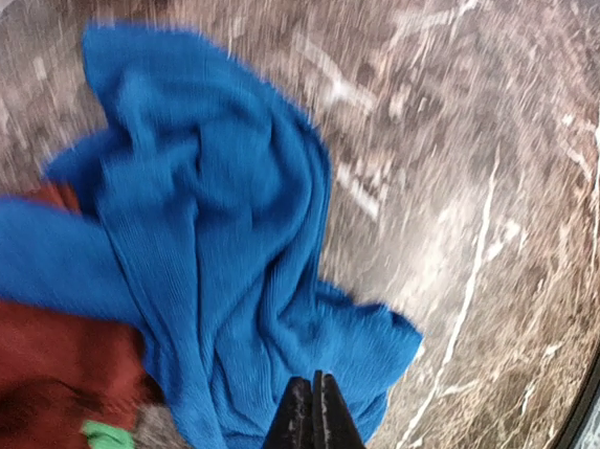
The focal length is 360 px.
- If the hand keeps moving straight where it points, how far until the fingertips are level with the blue towel at <202, 184>? Use a full sentence.
- The forward distance from the fingertips along the gripper's pointing direction to the blue towel at <202, 184> is 10.8 cm.
- What's the left-right separation from the fingertips to the green towel at <102, 435>? Use a full sentence.
- Compared with the fingertips, the green towel at <102, 435> sits off to the side by 10.8 cm to the left.
- How far is it, along the gripper's heading, from the fingertips to the rust-brown towel at <56, 371>? Use a full sentence.
- The axial distance from the jaws to the rust-brown towel at <56, 371> is 1.4 cm.
- what in-plane offset gets the end effector aligned with the rust-brown towel at <56, 371> in the wrist cam view
Use a full sentence.
- The in-plane displacement between the gripper axis and the rust-brown towel at <56, 371> amounts to 10.9 cm to the left and 2.8 cm down.
- As viewed from the wrist camera, by how much is the blue towel at <202, 184> above or below the gripper's line? Use a full sentence.
- In the wrist view, the vertical jog that puts the tool tip in line with the blue towel at <202, 184> is 1.9 cm up.
